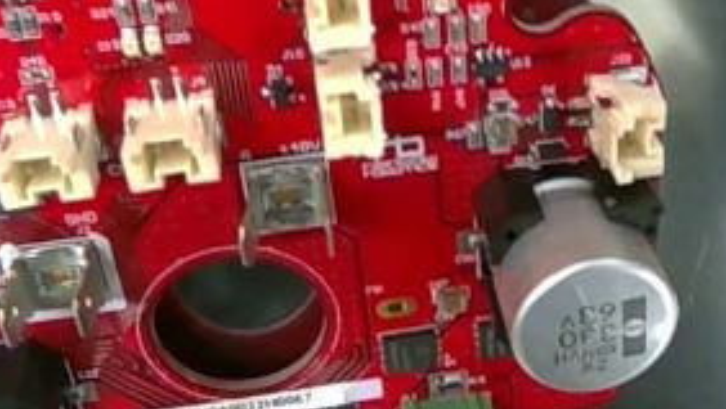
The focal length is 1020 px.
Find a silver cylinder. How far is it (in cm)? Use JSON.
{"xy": [580, 299], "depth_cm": 9.1}
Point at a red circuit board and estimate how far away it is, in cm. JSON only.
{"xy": [464, 65], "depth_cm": 9.6}
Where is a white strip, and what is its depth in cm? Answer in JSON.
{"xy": [266, 407], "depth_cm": 11.3}
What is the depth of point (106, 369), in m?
0.107
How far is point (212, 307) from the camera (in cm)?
11.1
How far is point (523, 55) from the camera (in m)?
0.097
